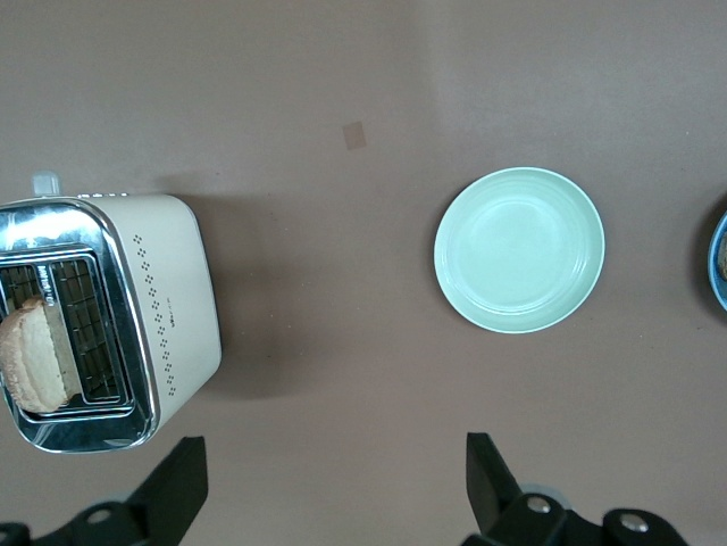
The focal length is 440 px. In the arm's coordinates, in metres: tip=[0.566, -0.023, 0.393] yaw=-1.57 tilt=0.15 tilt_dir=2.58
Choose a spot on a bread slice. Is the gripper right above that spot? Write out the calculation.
Bread slice: at (41, 380)
Spot straight below the gripper: (385, 258)
Error right in the picture ~ -0.297 m
Error up in the picture ~ -0.072 m
Picture right, in the arm's axes = (cos(yaw), sin(yaw)) = (cos(-1.57), sin(-1.57)) = (0.001, -1.000)
Picture up, in the arm's axes = (-sin(yaw), cos(yaw)) = (1.000, 0.001)
Move = error right * picture right + error up * picture up = -0.297 * (0.001, -1.000) + (-0.072) * (1.000, 0.001) = (-0.072, 0.297) m
Goal = tip + move = (0.566, -0.023) + (-0.072, 0.297) = (0.494, 0.274) m
Distance to move = sqrt((-0.072)**2 + 0.297**2) = 0.306 m
Lined up (within 0.02 m)? 0.306 >= 0.02, so no
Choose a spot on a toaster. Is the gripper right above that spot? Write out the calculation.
Toaster: at (117, 258)
Spot straight below the gripper: (385, 258)
Error right in the picture ~ -0.230 m
Error up in the picture ~ 0.032 m
Picture right, in the arm's axes = (cos(yaw), sin(yaw)) = (cos(-1.57), sin(-1.57)) = (0.001, -1.000)
Picture up, in the arm's axes = (-sin(yaw), cos(yaw)) = (1.000, 0.001)
Move = error right * picture right + error up * picture up = -0.230 * (0.001, -1.000) + 0.032 * (1.000, 0.001) = (0.032, 0.230) m
Goal = tip + move = (0.566, -0.023) + (0.032, 0.230) = (0.598, 0.207) m
Distance to move = sqrt(0.032**2 + 0.230**2) = 0.232 m
Lined up (within 0.02 m)? 0.232 >= 0.02, so no
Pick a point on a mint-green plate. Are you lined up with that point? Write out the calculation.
Mint-green plate: at (520, 243)
Spot straight below the gripper: (385, 258)
Error right in the picture ~ 0.165 m
Error up in the picture ~ 0.018 m
Picture right, in the arm's axes = (cos(yaw), sin(yaw)) = (cos(-1.57), sin(-1.57)) = (0.001, -1.000)
Picture up, in the arm's axes = (-sin(yaw), cos(yaw)) = (1.000, 0.001)
Move = error right * picture right + error up * picture up = 0.165 * (0.001, -1.000) + 0.018 * (1.000, 0.001) = (0.018, -0.165) m
Goal = tip + move = (0.566, -0.023) + (0.018, -0.165) = (0.584, -0.188) m
Distance to move = sqrt(0.018**2 + (-0.165)**2) = 0.166 m
Lined up (within 0.02 m)? 0.166 >= 0.02, so no
